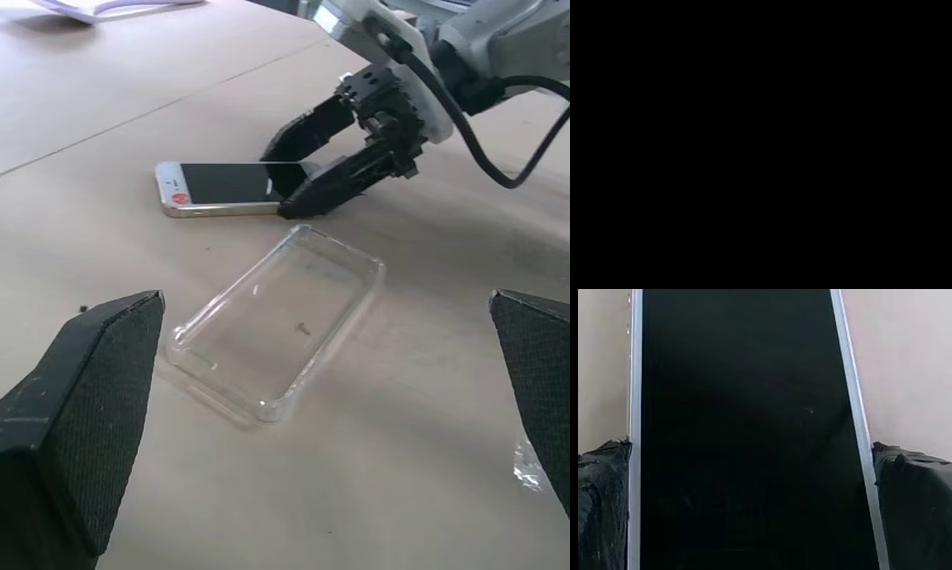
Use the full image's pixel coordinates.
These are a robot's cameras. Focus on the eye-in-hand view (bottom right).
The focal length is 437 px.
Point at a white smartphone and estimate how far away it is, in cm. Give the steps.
Position in the image: (750, 439)
Opposite edges: (631, 441), (867, 431)
Apparent span = √((867 - 631)² + (441 - 431)²) = 236 px
Actual span ≈ 5.3 cm
Depth = focal length · actual span / apparent span = 437 · 5.3 / 236 = 9.8 cm
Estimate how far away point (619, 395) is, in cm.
11.4
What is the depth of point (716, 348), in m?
0.11
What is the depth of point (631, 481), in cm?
9.4
